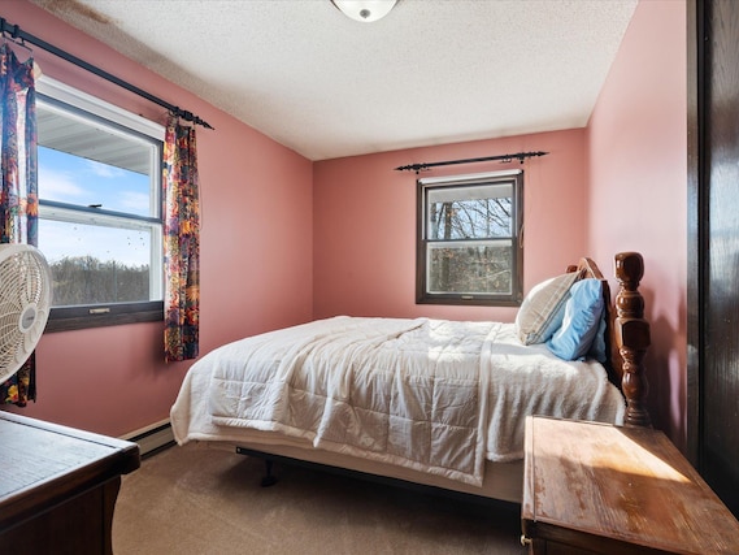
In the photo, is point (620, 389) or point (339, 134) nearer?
point (620, 389)

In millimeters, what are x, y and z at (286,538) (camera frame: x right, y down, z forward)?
(-356, 1133, 1525)

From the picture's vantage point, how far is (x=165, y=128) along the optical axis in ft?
8.09

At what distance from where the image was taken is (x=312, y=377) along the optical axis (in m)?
1.69

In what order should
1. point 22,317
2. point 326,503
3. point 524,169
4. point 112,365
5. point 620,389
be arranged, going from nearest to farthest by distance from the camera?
point 22,317 → point 620,389 → point 326,503 → point 112,365 → point 524,169

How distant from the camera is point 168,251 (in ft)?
7.94

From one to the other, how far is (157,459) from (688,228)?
2.94 m

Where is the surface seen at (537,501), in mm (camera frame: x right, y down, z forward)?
(367, 486, 736)

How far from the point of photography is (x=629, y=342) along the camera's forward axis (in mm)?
1127

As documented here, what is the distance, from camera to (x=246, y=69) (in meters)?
2.35

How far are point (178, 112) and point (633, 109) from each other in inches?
110

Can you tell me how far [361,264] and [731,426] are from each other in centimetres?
325

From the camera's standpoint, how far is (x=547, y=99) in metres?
2.60

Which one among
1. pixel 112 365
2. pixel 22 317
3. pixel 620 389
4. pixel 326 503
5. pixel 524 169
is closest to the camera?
pixel 22 317

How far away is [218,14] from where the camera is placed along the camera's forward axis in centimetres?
186

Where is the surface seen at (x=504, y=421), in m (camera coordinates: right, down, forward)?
(0.55, 0.58, 1.36)

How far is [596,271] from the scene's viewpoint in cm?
176

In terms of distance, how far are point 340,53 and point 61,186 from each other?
5.82ft

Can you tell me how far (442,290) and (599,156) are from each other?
1.79 m

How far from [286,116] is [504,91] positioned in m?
1.79

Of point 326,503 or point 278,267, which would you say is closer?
point 326,503

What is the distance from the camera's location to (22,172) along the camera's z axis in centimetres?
173

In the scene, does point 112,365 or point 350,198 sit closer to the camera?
point 112,365
